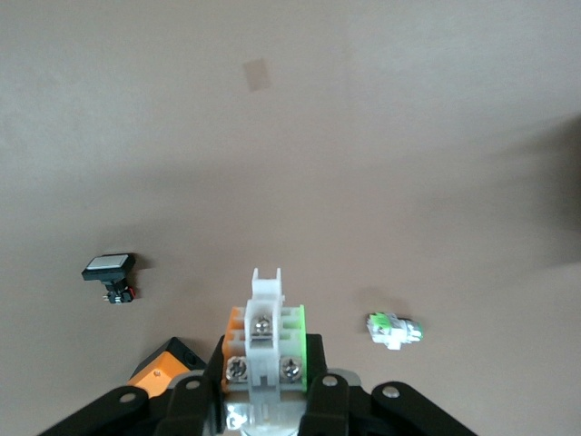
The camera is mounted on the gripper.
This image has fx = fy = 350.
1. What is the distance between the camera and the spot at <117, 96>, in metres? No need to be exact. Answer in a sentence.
Seen from the camera, the spot at <117, 96> lies at a depth of 0.38 metres.
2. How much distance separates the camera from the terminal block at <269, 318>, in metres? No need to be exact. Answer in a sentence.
The range from the camera to the terminal block at <269, 318> is 0.12 metres.
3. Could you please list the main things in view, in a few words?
Gripper, two connector-like parts, black part, orange-and-black object
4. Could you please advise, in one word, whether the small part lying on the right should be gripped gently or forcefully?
Gently
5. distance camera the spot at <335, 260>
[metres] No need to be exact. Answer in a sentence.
The spot at <335, 260> appears at a camera distance of 0.44 metres.
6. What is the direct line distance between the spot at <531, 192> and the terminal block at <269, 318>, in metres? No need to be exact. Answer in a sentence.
Taking depth into account, the spot at <531, 192> and the terminal block at <269, 318> are 0.42 metres apart.
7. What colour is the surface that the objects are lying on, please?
Greyish beige
